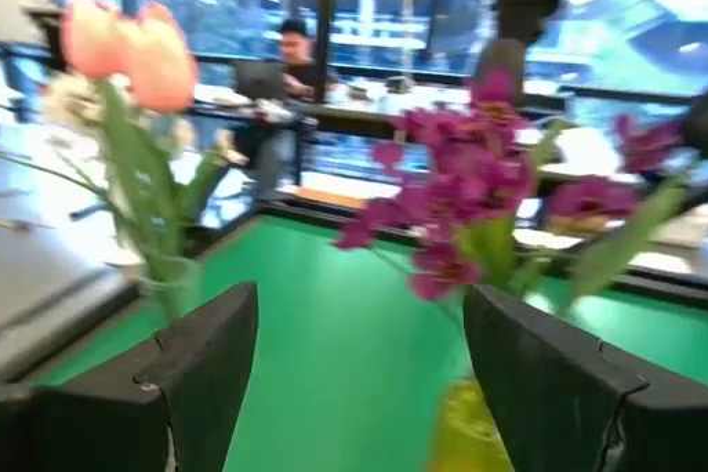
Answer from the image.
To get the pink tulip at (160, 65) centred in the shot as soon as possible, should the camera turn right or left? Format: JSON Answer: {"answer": "left"}
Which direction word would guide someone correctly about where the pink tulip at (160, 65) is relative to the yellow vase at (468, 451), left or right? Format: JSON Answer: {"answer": "left"}
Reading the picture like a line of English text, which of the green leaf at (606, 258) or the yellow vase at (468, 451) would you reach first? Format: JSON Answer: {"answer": "the yellow vase"}
